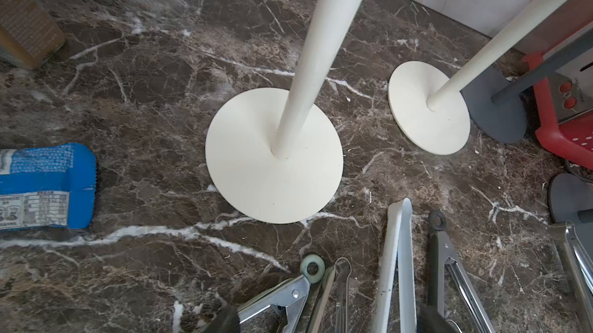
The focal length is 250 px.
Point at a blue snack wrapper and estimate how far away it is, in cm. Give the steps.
Position in the image: (31, 186)
Edge pixels: (29, 148), (34, 226)
Apparent size = √((34 − 29)² + (226 − 148)²) = 78 px
Real size ≈ 5.5 cm
Depth = focal length × real size ÷ apparent size = 250 × 5.5 ÷ 78 = 17.6 cm
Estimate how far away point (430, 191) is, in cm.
31.7
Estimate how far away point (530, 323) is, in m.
0.309
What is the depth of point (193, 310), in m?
0.199
